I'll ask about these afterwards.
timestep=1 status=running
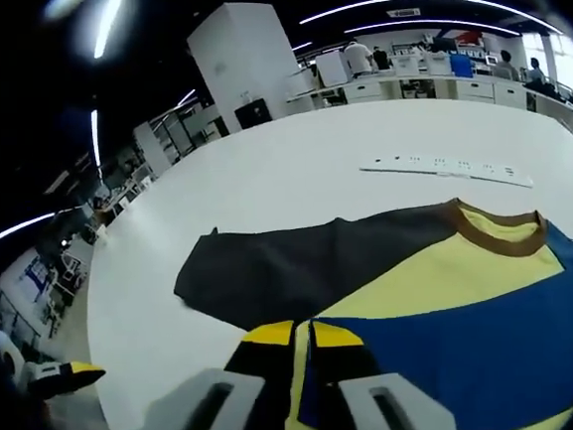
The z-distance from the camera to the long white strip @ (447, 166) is 24.0 centimetres.
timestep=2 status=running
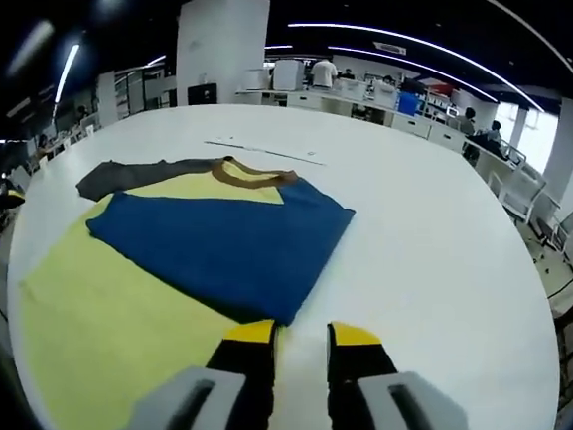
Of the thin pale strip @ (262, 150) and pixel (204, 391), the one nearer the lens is pixel (204, 391).
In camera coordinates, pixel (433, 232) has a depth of 21.5 centimetres.
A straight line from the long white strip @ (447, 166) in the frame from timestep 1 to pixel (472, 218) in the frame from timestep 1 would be 12.8 centimetres long.
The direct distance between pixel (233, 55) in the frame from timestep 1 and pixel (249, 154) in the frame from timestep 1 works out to 261.4 centimetres.
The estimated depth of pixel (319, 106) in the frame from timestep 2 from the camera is 200.7 centimetres.
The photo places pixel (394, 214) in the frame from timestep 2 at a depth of 24.3 centimetres.
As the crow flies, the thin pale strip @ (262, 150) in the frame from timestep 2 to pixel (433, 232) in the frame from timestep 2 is 32.9 centimetres.
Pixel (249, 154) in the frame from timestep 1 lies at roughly 63.4 centimetres from the camera.
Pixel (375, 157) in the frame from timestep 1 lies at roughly 33.1 centimetres from the camera.
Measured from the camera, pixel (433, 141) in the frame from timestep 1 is 30.8 centimetres away.
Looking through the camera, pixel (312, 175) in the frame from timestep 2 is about 31.6 centimetres away.
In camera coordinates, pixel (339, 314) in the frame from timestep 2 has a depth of 13.6 centimetres.
